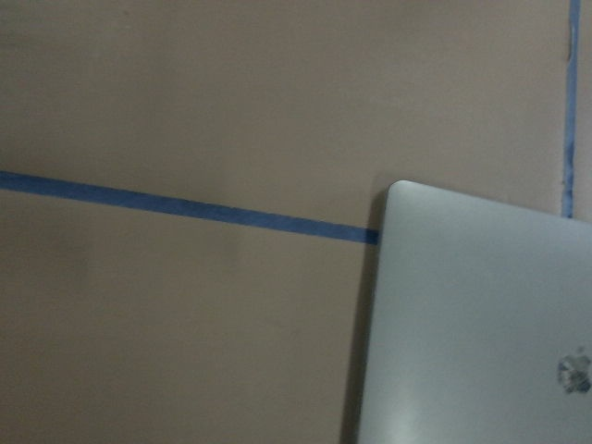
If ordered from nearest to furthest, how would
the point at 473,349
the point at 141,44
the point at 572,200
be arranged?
the point at 141,44 → the point at 473,349 → the point at 572,200

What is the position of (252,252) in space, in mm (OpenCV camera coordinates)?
(-27, 17, 264)

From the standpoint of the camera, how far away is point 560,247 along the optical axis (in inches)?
12.27

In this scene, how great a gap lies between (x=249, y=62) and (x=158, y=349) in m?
0.182

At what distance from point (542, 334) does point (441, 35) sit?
22.3 cm

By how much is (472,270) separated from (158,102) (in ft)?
0.752

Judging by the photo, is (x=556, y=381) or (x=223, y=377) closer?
(x=223, y=377)

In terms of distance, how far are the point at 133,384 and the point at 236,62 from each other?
20.1cm

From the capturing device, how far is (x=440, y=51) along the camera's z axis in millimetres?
305

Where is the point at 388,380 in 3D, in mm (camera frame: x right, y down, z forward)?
(58, 99, 272)

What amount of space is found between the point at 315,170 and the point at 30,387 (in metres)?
0.204

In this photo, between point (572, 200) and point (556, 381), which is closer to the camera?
point (556, 381)

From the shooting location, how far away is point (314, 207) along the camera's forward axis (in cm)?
27.5

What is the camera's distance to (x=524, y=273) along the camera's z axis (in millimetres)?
303

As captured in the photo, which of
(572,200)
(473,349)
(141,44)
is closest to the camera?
(141,44)

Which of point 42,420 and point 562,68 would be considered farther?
point 562,68

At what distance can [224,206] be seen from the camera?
0.857 feet

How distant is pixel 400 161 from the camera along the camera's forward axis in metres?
0.292

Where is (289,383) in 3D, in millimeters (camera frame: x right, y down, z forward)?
(-5, 98, 265)

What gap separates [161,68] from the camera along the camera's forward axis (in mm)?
257

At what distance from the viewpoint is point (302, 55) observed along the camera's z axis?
0.917 feet

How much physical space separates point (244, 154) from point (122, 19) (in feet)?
0.345

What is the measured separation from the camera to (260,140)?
269mm
